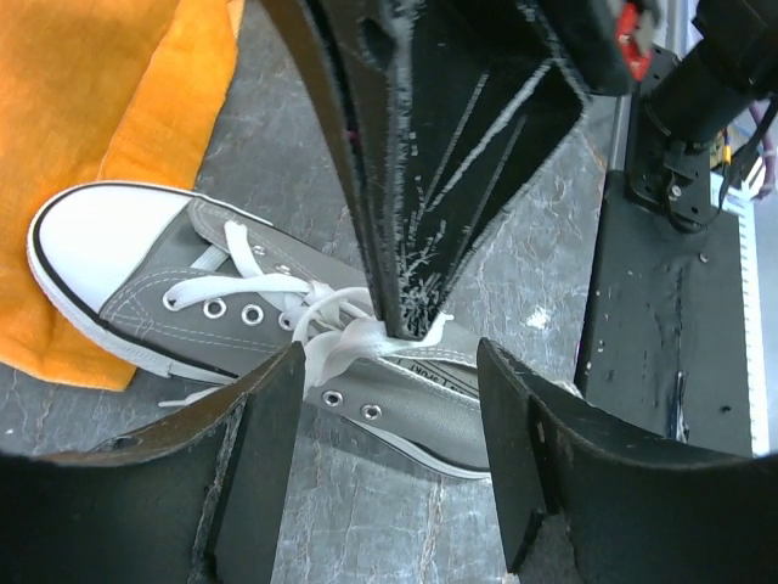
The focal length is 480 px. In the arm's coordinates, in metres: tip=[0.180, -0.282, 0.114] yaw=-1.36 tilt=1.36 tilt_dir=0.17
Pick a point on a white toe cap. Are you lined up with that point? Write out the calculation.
White toe cap: at (99, 230)
Spot straight below the gripper: (390, 353)
Offset right in the picture ~ -0.119 m
Offset up in the picture ~ 0.067 m
Picture right, in the arm's axes = (cos(yaw), sin(yaw)) = (cos(-1.36), sin(-1.36)) = (0.209, -0.978)
Picture up, in the arm's axes = (-sin(yaw), cos(yaw)) = (0.978, 0.209)
Move = offset right * picture right + offset up * picture up = -0.119 * (0.209, -0.978) + 0.067 * (0.978, 0.209) = (0.041, 0.130) m
Goal = tip + move = (0.180, -0.282) + (0.041, 0.130) = (0.221, -0.152) m
Length of the move = sqrt(0.041**2 + 0.130**2) = 0.136 m
Lined up (within 0.02 m)? 0.136 >= 0.02, so no
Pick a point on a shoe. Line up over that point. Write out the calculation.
Shoe: at (182, 282)
Spot straight below the gripper: (390, 353)
Offset right in the picture ~ -0.076 m
Offset up in the picture ~ 0.040 m
Picture right, in the arm's axes = (cos(yaw), sin(yaw)) = (cos(-1.36), sin(-1.36)) = (0.209, -0.978)
Picture up, in the arm's axes = (-sin(yaw), cos(yaw)) = (0.978, 0.209)
Move = offset right * picture right + offset up * picture up = -0.076 * (0.209, -0.978) + 0.040 * (0.978, 0.209) = (0.023, 0.083) m
Goal = tip + move = (0.180, -0.282) + (0.023, 0.083) = (0.203, -0.199) m
Length of the move = sqrt(0.023**2 + 0.083**2) = 0.086 m
Lined up to begin with (within 0.02 m)? 0.086 >= 0.02, so no
